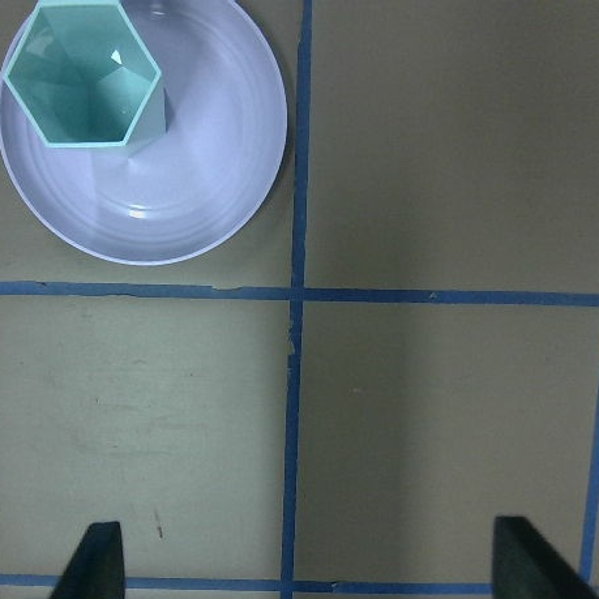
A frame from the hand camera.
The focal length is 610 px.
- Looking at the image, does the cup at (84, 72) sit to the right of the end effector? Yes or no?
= no
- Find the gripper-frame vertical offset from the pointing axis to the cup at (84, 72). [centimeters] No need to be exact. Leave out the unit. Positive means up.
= 19
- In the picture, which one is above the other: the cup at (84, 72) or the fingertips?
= the cup at (84, 72)
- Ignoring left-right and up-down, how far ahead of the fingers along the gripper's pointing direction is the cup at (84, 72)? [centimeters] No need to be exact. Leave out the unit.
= 27
